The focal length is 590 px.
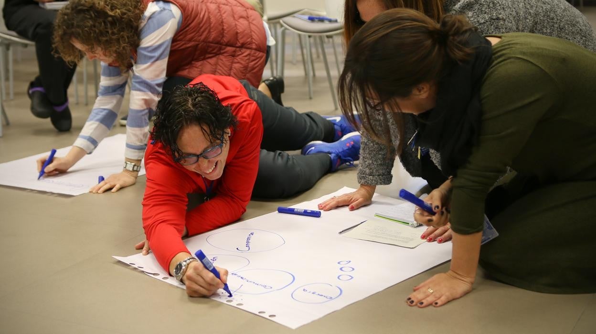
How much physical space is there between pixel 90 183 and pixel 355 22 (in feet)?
3.71

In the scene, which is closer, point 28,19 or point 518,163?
point 518,163

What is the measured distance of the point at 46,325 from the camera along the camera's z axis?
116 cm

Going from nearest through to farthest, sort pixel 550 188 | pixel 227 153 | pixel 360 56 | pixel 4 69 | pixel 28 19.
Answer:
pixel 360 56 < pixel 550 188 < pixel 227 153 < pixel 28 19 < pixel 4 69

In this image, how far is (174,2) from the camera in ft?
6.84

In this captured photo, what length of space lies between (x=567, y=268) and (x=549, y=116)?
31 centimetres

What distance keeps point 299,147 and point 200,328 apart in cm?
125

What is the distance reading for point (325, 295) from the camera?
3.95 ft

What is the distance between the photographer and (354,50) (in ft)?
3.48

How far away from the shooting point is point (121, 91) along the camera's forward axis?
2.27 meters

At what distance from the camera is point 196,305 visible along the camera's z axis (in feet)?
3.96

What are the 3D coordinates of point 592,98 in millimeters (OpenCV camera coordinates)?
(563, -130, 1126)

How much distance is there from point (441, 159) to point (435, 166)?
0.59 m

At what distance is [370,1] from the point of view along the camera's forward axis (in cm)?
149

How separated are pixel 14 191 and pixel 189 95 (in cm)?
97

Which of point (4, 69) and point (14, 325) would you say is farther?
point (4, 69)

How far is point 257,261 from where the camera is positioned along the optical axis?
4.50 feet

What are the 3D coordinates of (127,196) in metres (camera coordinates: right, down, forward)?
(-0.57, 0.10, 1.97)

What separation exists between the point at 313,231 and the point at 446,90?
2.02 ft

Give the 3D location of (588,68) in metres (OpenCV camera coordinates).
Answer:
(0.56, -0.19, 1.13)

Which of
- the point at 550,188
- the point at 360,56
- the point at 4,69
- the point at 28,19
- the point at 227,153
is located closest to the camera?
the point at 360,56

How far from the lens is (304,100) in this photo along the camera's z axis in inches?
141

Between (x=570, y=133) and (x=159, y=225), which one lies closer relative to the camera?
(x=570, y=133)
